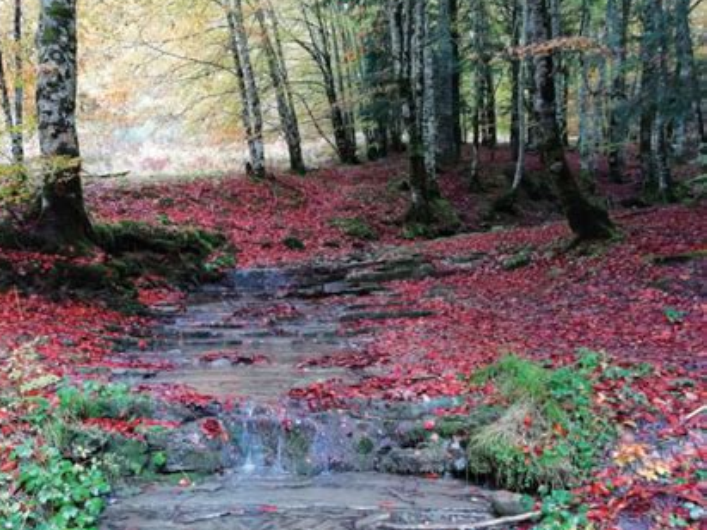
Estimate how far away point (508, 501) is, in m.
4.031
